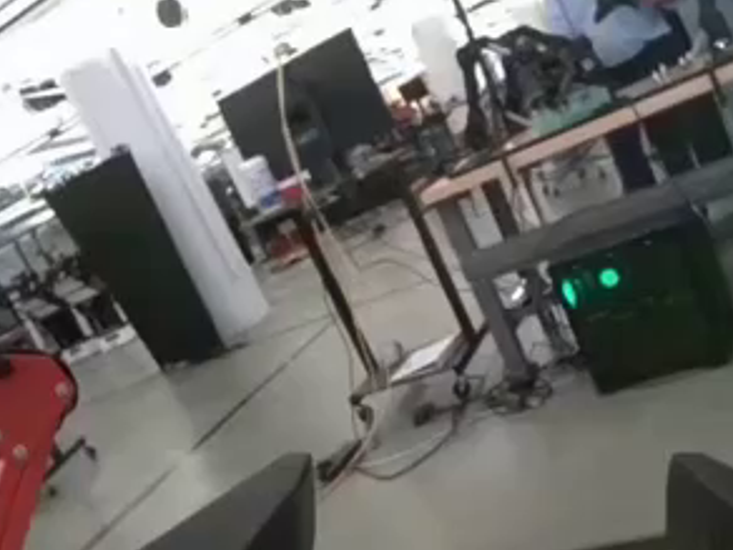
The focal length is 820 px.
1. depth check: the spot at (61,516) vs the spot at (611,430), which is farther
the spot at (61,516)
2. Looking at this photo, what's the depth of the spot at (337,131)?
3.10 m
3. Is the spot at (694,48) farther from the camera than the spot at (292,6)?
no
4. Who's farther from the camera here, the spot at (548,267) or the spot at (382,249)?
the spot at (382,249)
